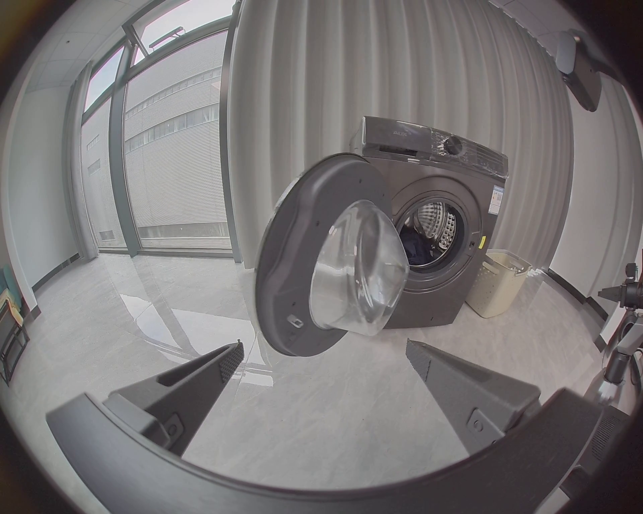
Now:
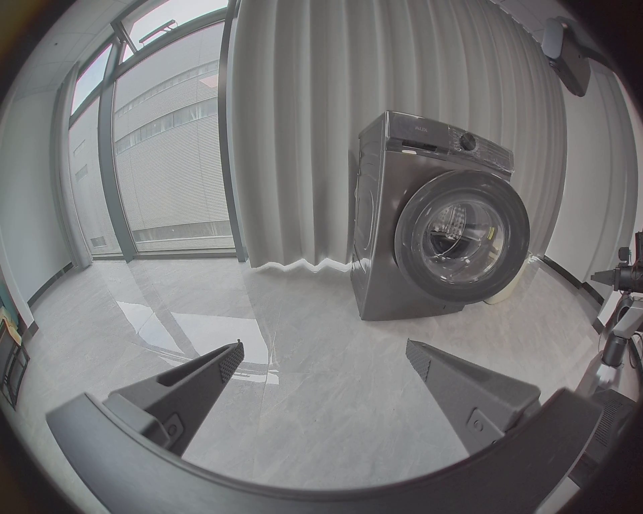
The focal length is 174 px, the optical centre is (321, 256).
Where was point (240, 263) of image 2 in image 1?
[237, 263]
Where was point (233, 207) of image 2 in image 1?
[231, 209]
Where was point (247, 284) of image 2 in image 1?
[241, 285]
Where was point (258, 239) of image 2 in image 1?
[253, 241]
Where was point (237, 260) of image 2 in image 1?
[233, 261]
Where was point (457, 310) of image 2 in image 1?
[447, 323]
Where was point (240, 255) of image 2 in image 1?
[237, 256]
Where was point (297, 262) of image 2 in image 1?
hidden
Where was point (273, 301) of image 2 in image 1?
hidden
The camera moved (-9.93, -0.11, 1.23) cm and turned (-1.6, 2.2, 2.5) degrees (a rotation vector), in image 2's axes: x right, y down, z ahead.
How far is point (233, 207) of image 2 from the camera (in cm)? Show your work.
Same point in image 1: (231, 209)
Lens distortion: too large to triangulate
Depth ~ 108.1 cm
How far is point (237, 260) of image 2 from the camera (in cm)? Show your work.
Same point in image 1: (233, 261)
Lens distortion: small
Corrected for the turn = (233, 261) rotated by (1.6, -2.2, -2.5) degrees = (225, 260)
Parallax in x = 225 - 237 = -12 px
Pixels from centre = 225 - 321 = -96 px
Depth = (focal length * move right - pixels from centre * move ahead) / parallax = (174 * (-9.93) - (-96) * 1.23) / (-12) = (-1727.82 - (-118.08)) / (-12) = -1609.74 / (-12) = 134.1 cm
